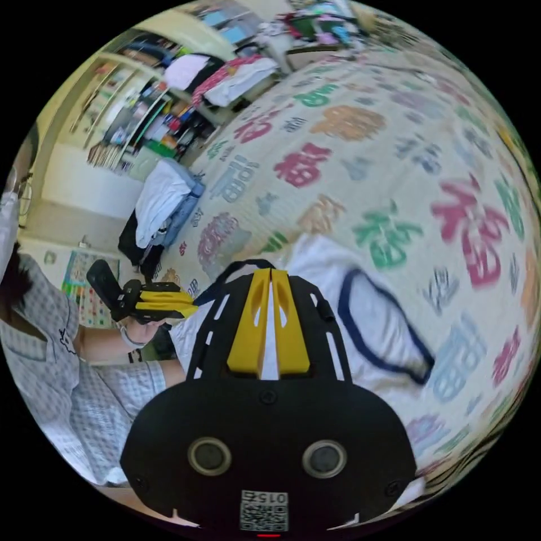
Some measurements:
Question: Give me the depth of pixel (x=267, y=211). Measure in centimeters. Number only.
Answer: 27.1

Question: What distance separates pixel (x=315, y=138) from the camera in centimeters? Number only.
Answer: 23.7

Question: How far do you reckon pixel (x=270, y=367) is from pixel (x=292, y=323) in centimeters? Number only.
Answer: 20.4

